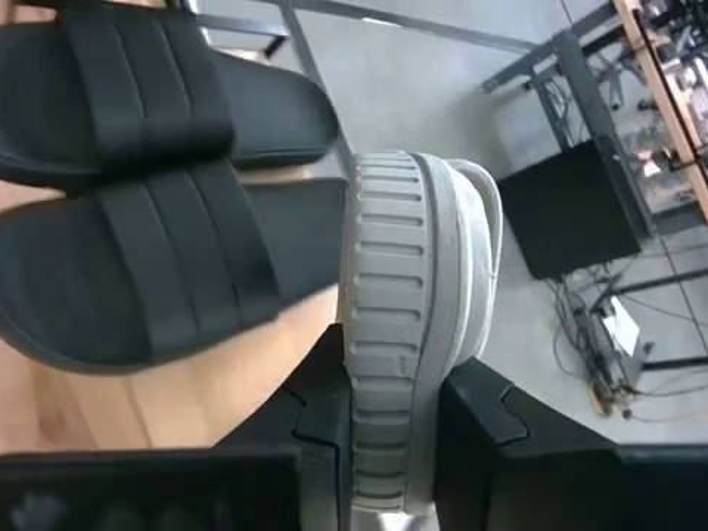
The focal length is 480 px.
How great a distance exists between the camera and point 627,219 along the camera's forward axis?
7.464ft

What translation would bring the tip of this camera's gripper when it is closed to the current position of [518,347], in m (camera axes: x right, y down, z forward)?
(0.821, 0.395, 2.320)

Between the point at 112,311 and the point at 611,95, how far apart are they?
3.239 m

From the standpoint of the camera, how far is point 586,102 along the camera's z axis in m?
2.589

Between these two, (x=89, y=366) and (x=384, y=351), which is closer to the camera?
(x=384, y=351)

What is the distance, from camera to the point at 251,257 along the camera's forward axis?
28.0cm

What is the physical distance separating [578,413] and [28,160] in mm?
2877

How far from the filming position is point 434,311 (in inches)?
3.17

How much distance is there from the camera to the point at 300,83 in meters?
0.400

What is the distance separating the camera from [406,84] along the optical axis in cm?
244.4

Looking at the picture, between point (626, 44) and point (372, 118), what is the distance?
5.282 feet

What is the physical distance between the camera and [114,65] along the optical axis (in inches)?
10.11

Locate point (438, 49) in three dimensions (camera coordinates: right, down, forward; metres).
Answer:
(0.489, -1.249, 2.758)

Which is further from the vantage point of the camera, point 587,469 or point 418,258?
point 418,258

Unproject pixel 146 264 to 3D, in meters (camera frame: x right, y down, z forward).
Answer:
(-0.109, 0.000, 0.251)

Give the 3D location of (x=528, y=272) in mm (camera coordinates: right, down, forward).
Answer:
(974, 37, 2681)

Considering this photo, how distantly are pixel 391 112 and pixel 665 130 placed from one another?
1492 mm

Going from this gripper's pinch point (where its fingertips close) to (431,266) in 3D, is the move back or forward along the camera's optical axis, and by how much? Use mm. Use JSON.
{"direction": "back", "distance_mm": 27}

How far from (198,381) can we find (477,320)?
261 millimetres

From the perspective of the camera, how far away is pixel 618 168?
2.364 meters

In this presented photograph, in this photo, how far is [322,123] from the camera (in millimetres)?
399

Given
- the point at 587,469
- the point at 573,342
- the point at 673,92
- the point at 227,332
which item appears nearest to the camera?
the point at 587,469

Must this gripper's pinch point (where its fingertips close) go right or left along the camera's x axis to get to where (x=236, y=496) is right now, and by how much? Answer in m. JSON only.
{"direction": "left", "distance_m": 0.018}

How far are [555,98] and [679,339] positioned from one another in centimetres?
199.3

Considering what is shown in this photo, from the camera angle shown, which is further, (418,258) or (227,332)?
(227,332)

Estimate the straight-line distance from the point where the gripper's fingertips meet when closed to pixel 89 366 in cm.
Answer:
20.3

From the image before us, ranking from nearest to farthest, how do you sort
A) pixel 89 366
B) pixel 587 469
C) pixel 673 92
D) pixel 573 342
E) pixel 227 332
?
pixel 587 469
pixel 89 366
pixel 227 332
pixel 673 92
pixel 573 342
